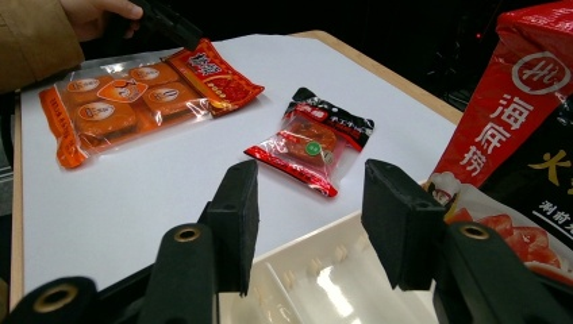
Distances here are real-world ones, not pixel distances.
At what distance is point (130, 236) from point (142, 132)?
5.58 inches

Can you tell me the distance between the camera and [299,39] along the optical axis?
1.969ft

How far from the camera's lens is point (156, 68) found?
1.430 feet

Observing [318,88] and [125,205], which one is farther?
[318,88]

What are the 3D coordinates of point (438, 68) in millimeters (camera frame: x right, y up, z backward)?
(870, 536, -1668)

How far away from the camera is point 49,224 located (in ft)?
0.854

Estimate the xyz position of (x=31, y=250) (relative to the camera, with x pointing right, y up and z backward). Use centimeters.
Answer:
(-21.1, -7.4, -24.3)

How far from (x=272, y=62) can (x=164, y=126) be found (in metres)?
0.239

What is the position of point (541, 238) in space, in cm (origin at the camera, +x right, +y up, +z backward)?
(14.6, -4.4, -16.7)

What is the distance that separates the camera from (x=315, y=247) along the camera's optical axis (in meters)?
0.221

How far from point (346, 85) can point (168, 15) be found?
11.67 inches

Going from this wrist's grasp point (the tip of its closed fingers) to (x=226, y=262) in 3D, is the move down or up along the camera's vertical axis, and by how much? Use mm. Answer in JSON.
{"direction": "down", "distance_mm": 19}

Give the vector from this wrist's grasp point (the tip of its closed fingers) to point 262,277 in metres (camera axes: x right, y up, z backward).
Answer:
(-0.025, -0.072, -0.086)

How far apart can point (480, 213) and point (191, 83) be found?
379 mm

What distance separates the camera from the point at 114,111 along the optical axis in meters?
0.350

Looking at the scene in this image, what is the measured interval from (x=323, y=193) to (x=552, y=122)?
0.598ft

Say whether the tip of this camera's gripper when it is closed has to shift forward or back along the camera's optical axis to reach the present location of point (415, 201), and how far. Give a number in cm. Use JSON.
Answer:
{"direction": "back", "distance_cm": 3.9}

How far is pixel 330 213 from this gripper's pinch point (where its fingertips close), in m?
0.187

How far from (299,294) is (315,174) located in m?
0.124

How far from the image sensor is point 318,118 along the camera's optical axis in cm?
38.3

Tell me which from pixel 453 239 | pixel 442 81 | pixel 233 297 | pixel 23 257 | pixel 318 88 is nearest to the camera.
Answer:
pixel 453 239

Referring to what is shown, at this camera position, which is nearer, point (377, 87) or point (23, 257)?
point (23, 257)

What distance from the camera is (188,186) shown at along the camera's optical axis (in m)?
0.302

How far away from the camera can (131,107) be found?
36.2 centimetres

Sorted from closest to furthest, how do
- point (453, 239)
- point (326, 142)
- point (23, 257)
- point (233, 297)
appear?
point (453, 239)
point (233, 297)
point (23, 257)
point (326, 142)

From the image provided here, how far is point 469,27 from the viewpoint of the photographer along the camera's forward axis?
66.44 inches

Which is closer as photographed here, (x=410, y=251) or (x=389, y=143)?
(x=410, y=251)
